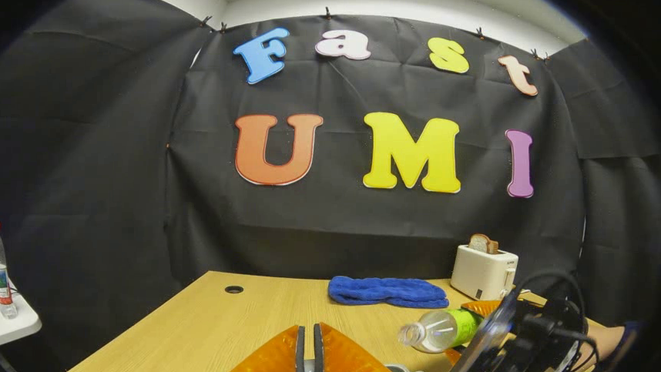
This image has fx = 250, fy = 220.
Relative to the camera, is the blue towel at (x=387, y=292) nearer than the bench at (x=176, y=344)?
nope
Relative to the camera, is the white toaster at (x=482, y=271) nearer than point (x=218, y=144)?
yep
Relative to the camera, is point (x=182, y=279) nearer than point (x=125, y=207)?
nope
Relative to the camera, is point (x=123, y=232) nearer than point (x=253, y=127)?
yep
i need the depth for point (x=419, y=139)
Roughly 78.2 cm.
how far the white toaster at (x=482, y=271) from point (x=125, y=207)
Close to 107.7 cm.
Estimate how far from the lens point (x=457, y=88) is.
Roughly 81.0 cm from the viewpoint.
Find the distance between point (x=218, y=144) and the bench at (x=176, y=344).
Around 72.4 cm.
